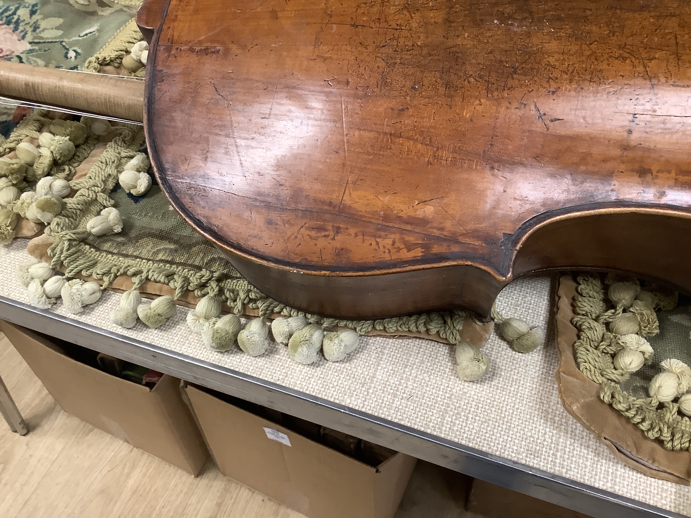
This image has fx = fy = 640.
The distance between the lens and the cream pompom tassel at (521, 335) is 19.8 in.
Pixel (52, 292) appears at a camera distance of 21.2 in.
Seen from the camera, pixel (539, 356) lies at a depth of 19.9 in.
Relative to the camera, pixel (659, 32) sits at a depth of 16.9 in.
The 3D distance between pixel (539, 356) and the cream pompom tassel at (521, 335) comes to 0.9 in.
